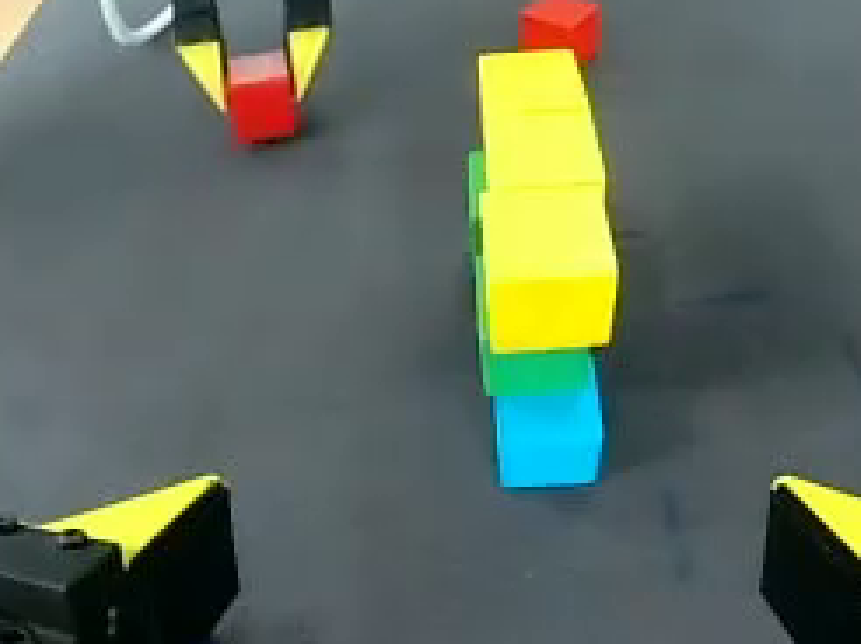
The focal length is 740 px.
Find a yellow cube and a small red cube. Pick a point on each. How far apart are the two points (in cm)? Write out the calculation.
Yellow cube: at (547, 239), depth ≈ 17.5 cm
Small red cube: at (260, 82), depth ≈ 31.9 cm
Offset in the image plane ≈ 14.5 cm
Depth offset = 31.9 - 17.5 = 14.4 cm
Distance = √(offset in the image plane² + depth offset²) = √(14.5² + 14.4²) = 20.4 cm
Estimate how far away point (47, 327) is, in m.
0.26
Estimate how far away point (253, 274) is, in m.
0.28
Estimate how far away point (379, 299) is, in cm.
27.4
